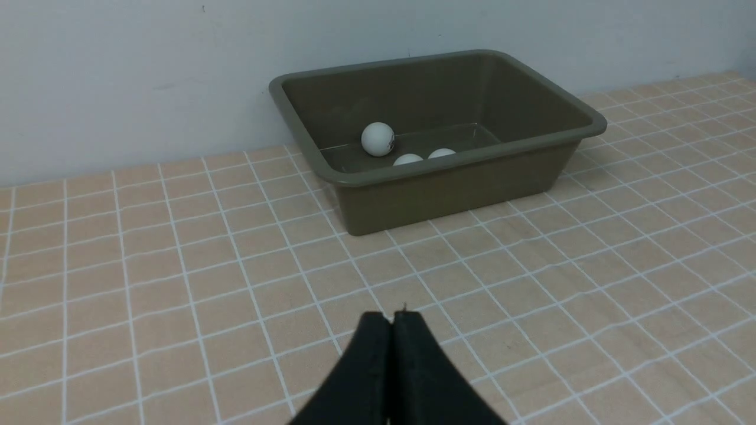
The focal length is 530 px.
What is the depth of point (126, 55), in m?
0.539
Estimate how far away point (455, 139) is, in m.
0.682
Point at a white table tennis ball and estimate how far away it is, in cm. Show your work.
Location: (376, 137)
Edges: (377, 122), (377, 156)
Span in the image = 156 − 122 = 34 px
Actual span ≈ 3.9 cm
Distance from the camera = focal length × actual span / span in the image = 530 × 3.9 / 34 = 60.8 cm
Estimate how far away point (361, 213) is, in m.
0.493
